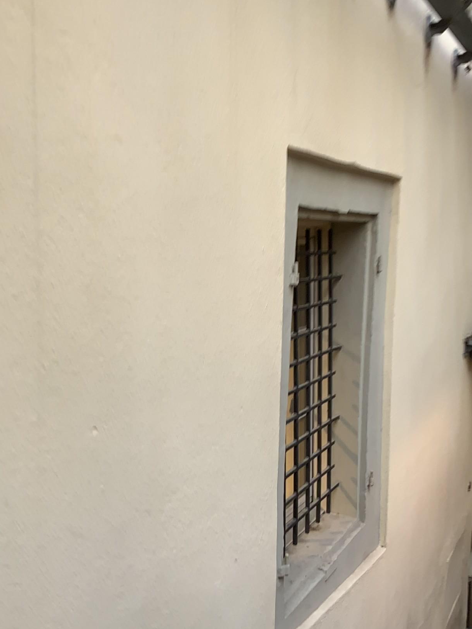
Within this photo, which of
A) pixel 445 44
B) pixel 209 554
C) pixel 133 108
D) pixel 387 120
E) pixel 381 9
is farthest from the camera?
pixel 445 44

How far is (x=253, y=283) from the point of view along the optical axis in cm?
166

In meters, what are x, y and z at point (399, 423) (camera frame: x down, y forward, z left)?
(0.54, 3.05, -0.80)

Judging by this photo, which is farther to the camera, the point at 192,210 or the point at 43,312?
the point at 192,210

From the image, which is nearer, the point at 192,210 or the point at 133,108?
the point at 133,108

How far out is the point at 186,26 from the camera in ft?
4.30

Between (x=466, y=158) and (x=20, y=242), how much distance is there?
11.9 feet

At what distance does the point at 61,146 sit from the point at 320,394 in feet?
5.95

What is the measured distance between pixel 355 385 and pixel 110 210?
1.93m

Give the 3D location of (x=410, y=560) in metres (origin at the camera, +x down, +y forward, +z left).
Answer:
(1.37, 3.48, -0.98)

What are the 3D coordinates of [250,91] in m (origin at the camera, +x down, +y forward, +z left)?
(-0.57, 1.57, -0.04)

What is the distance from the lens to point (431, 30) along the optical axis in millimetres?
2854

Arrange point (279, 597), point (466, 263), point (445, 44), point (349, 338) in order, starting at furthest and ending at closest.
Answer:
point (466, 263), point (445, 44), point (349, 338), point (279, 597)

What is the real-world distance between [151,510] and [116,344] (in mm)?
399

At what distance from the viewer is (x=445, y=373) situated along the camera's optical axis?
12.5ft

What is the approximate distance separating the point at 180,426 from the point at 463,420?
343cm

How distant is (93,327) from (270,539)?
1056 mm

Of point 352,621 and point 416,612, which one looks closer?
point 352,621

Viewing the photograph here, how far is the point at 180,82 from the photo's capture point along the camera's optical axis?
51.5 inches

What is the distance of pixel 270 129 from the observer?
168 cm

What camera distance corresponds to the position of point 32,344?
1017 millimetres

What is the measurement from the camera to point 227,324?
156 centimetres

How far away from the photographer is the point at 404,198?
9.33ft
